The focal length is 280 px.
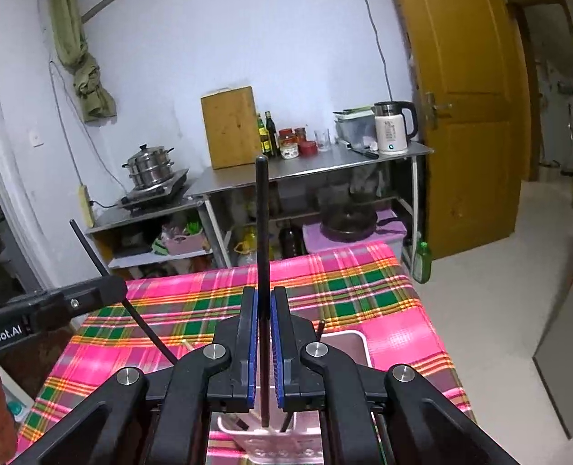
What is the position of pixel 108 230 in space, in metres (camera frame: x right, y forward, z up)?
(-1.034, 1.397, 0.008)

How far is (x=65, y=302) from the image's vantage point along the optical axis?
11.1 cm

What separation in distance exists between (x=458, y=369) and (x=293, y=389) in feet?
4.14

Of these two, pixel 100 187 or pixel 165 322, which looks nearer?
pixel 165 322

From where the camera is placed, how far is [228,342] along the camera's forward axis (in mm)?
86

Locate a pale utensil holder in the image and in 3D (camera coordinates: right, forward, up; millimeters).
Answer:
(285, 450), at (5, 236, -237)

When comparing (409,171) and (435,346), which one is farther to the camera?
(409,171)

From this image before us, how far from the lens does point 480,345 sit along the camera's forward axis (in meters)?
0.98

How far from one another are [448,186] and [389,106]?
1.914ft

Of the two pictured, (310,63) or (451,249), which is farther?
(451,249)

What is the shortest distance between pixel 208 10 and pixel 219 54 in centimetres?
31.1

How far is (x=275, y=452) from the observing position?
244 mm

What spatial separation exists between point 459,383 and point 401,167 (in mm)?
1411

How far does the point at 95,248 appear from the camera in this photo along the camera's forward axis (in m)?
1.33

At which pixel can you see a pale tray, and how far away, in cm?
(353, 337), 27.0 cm

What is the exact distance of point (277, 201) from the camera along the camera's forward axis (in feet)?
5.28

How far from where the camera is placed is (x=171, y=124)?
1510 millimetres

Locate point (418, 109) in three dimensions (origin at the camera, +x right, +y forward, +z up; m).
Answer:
(0.683, 1.212, 0.615)

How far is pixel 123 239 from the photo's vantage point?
1.46 meters
